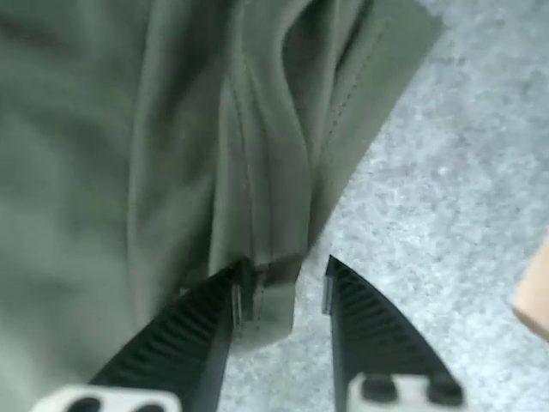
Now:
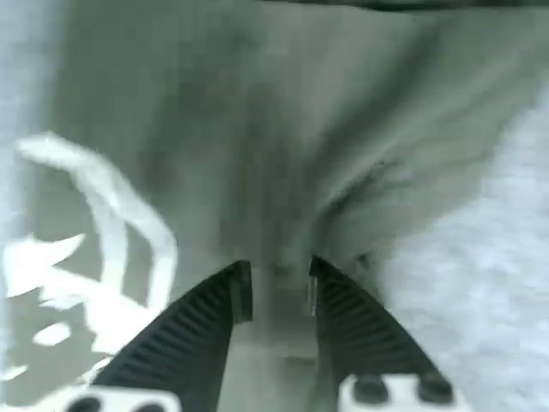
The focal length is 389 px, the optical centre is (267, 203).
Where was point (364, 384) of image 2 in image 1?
on the gripper
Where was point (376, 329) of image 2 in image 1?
on the gripper
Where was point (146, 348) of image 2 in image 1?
on the gripper
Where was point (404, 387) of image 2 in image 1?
on the gripper
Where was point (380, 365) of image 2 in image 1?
on the gripper
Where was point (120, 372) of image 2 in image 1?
on the gripper
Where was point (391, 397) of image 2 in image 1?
on the gripper
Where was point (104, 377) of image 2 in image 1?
on the gripper
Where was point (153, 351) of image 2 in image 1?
on the gripper
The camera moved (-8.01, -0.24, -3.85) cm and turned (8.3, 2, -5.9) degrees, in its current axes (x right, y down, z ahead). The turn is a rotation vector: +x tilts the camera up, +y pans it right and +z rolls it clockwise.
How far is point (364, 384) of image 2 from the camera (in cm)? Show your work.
Same point in image 1: it moves with the camera, so can't triangulate
Depth by eye ≈ 7.5 cm
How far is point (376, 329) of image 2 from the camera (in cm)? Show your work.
Same point in image 1: it moves with the camera, so can't triangulate
Depth by eye ≈ 9.8 cm
